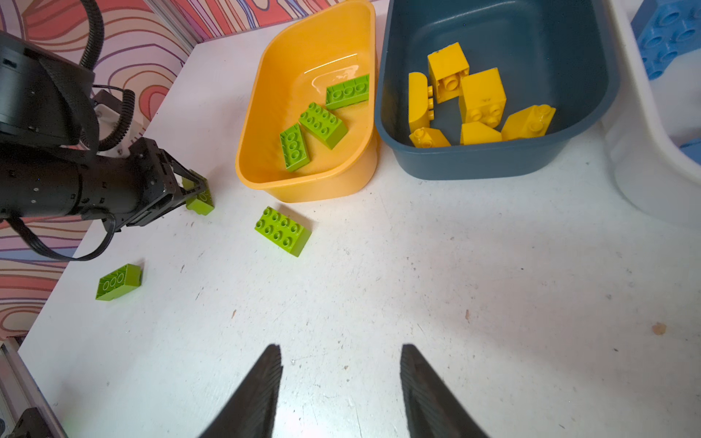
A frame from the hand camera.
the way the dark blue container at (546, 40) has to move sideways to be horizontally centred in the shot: left.
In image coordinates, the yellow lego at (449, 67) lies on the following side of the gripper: right.
